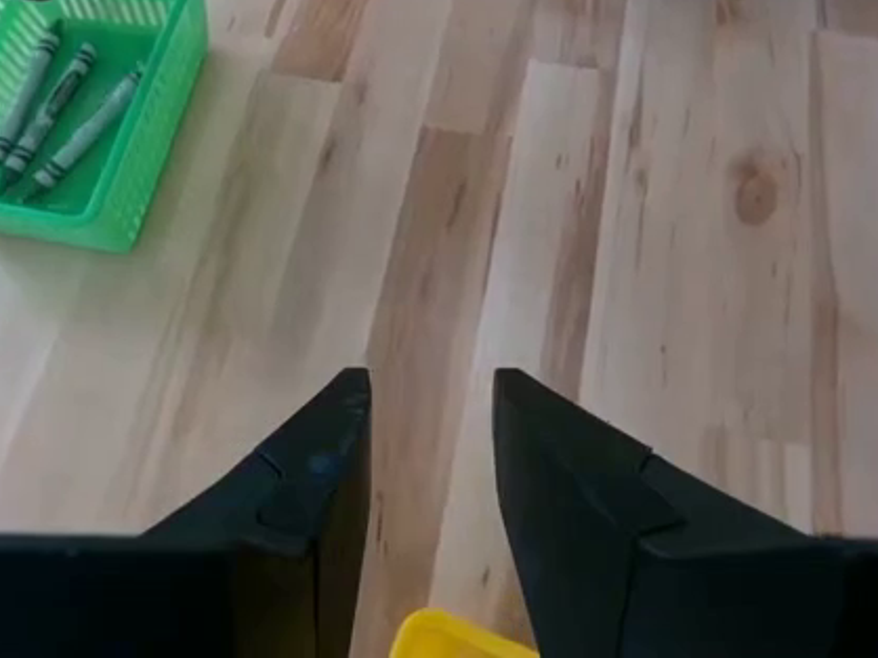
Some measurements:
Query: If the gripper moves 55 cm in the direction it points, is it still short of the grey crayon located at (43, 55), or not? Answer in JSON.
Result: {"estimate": false}
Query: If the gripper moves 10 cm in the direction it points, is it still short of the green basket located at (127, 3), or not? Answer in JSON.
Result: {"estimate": true}
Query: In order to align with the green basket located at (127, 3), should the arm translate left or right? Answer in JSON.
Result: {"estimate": "left"}
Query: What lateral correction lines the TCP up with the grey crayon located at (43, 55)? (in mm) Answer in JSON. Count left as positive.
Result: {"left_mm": 183}
